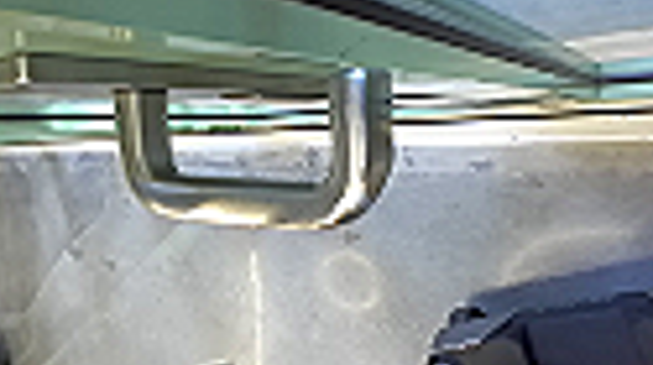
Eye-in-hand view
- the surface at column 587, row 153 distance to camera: 104cm
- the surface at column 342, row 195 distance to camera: 17cm
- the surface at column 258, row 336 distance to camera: 173cm
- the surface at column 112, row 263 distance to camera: 232cm
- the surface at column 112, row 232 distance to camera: 229cm
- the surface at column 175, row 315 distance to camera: 204cm
